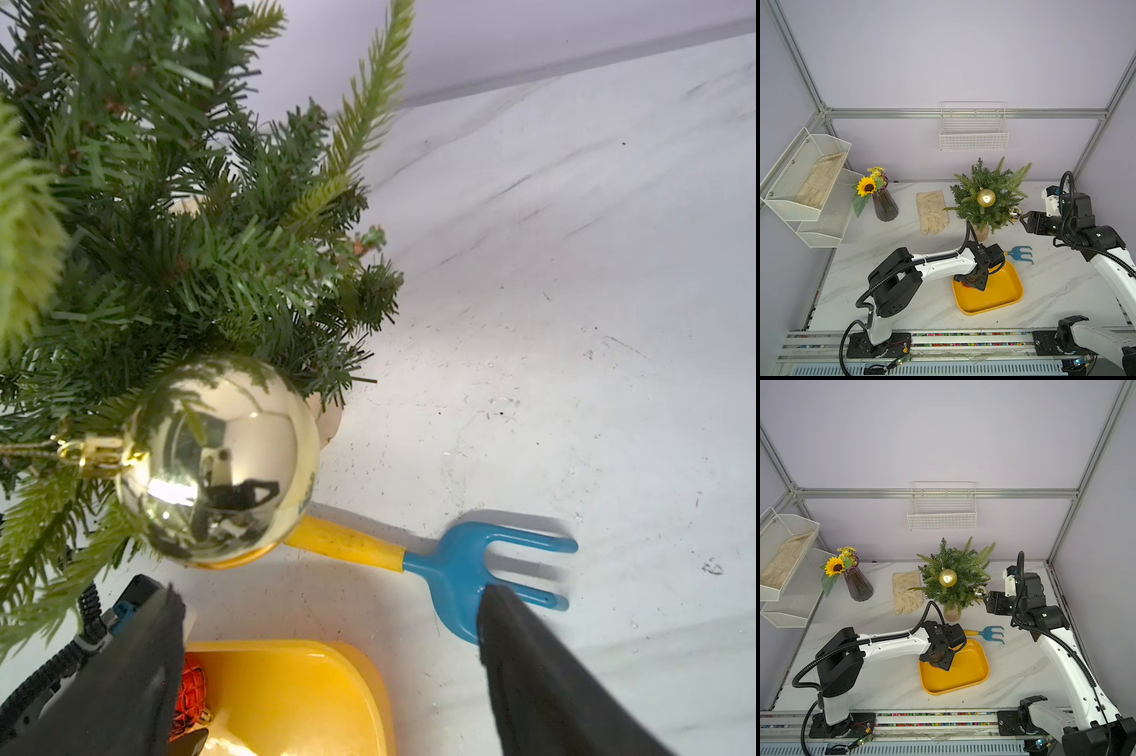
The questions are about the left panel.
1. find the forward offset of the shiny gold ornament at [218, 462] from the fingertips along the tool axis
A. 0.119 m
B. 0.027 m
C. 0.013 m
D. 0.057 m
B
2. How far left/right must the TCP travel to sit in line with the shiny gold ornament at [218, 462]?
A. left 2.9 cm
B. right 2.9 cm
A
